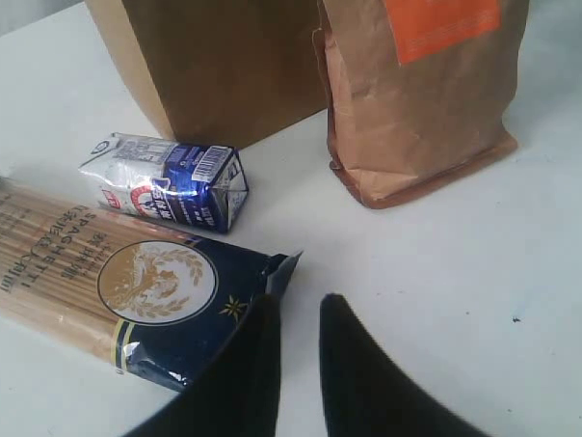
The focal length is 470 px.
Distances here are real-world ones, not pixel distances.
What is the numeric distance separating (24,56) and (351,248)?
0.504m

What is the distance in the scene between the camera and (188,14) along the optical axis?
0.936 ft

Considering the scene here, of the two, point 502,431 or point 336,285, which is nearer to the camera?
point 502,431

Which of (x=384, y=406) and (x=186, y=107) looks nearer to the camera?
(x=384, y=406)

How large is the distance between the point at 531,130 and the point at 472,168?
77 mm

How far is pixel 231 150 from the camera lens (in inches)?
11.89

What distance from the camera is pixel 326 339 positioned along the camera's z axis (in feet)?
0.329

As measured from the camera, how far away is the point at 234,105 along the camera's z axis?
342mm

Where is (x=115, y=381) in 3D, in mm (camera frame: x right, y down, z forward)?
(-92, 85, 254)

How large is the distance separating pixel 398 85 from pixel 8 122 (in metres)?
0.393

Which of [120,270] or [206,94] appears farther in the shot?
[206,94]

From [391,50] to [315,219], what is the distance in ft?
0.387

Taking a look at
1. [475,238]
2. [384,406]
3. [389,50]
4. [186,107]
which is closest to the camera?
[384,406]

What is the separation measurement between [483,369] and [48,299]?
232 mm

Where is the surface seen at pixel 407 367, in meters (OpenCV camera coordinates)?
(0.057, 0.073, 0.237)

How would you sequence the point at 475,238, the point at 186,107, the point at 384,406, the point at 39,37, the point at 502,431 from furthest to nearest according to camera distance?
the point at 39,37, the point at 186,107, the point at 475,238, the point at 502,431, the point at 384,406

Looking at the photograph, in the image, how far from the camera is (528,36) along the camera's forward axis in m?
0.446

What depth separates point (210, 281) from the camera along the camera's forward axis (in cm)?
25.7

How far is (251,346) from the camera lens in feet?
0.295

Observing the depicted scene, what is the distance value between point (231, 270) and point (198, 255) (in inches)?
0.96

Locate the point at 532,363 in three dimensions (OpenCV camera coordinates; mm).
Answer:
(114, 68, 229)

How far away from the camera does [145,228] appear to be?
0.299 meters

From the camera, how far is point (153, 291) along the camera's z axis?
258mm
